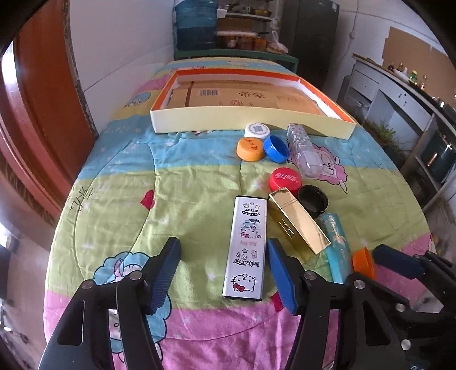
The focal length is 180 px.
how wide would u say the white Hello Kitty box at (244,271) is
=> I'd say 2.4 cm.
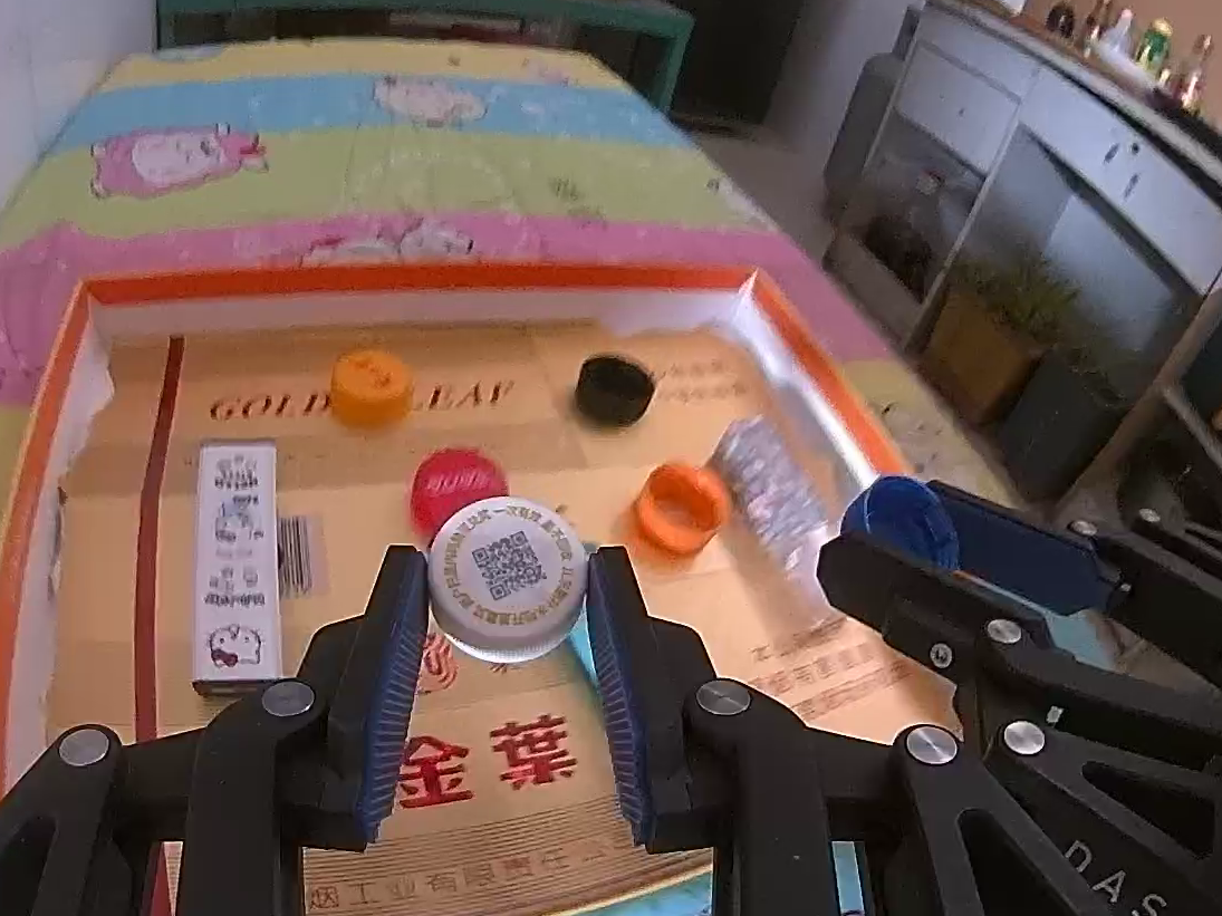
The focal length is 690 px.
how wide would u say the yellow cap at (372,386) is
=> I'd say 2.9 cm.
